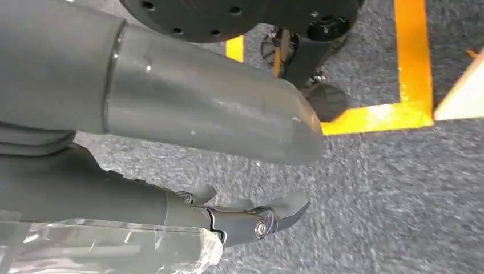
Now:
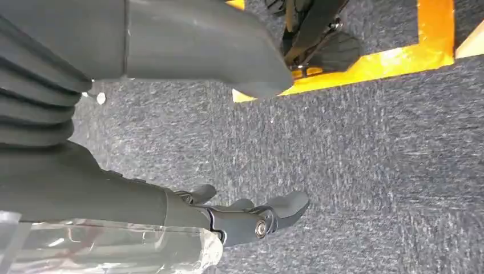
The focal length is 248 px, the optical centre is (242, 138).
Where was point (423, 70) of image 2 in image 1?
[404, 128]
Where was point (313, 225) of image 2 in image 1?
out of view
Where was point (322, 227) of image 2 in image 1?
out of view
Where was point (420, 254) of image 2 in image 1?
out of view
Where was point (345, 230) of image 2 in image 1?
out of view
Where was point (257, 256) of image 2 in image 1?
out of view
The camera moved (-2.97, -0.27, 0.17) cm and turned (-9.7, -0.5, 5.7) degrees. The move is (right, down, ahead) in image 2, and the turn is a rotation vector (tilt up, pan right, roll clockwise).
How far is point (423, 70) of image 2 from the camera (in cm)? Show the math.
Same point in image 1: (404, 128)
Lens distortion: small
With the camera's turn undone = (404, 128) rotated by (9.7, 0.5, -5.7) degrees = (408, 68)
Disparity in x = 408 - 423 = -15 px
Pixels from centre = 408 - 242 = 166 px
Depth = (focal length · move right - pixels from centre · move ahead) / disparity = (248 · (-2.97) - 166 · 0.17) / (-15) = (-736.56 - 28.22) / (-15) = -764.78 / (-15) = 51.0 cm
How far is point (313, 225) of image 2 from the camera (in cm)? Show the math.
Same point in image 1: out of view, so can't triangulate
Depth ≈ 59.8 cm
